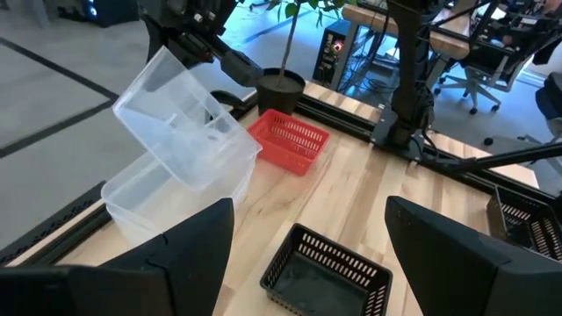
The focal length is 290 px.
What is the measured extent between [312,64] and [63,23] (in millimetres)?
2598

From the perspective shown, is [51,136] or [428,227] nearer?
[428,227]

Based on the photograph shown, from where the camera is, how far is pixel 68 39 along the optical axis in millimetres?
2654

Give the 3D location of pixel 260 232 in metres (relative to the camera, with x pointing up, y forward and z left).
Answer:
(-0.118, 0.474, 0.039)

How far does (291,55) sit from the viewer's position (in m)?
3.161

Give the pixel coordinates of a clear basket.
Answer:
(184, 114)

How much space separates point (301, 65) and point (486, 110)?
208.7 cm

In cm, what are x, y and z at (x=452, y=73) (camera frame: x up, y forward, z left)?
(103.3, 331.8, -198.7)

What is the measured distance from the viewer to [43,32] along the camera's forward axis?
2.668 metres

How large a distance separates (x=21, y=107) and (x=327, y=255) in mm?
2345

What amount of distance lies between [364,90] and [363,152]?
2.297m

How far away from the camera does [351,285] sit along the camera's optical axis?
42.8 cm

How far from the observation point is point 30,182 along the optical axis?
144.0 cm

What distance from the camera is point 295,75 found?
0.705 metres

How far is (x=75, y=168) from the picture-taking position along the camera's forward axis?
1.560 metres

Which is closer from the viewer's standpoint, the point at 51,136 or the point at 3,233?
the point at 3,233

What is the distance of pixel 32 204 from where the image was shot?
1.349 meters

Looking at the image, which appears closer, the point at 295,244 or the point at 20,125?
the point at 295,244
